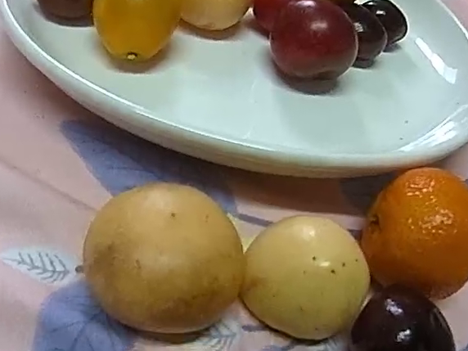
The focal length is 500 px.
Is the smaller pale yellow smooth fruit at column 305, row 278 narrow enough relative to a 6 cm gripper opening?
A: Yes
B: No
A: Yes
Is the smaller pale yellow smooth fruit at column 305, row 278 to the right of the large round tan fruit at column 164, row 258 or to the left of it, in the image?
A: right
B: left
A: right
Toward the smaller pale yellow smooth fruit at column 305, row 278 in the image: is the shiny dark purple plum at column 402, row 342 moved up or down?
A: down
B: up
B: up
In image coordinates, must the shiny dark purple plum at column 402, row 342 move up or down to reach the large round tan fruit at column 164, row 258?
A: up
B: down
A: up
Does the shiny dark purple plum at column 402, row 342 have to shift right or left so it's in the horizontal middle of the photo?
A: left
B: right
A: left
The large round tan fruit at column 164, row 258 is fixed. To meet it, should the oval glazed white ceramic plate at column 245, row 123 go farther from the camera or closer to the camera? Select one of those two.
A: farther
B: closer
B: closer
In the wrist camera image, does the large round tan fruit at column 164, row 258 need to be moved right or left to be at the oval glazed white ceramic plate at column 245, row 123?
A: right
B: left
A: right
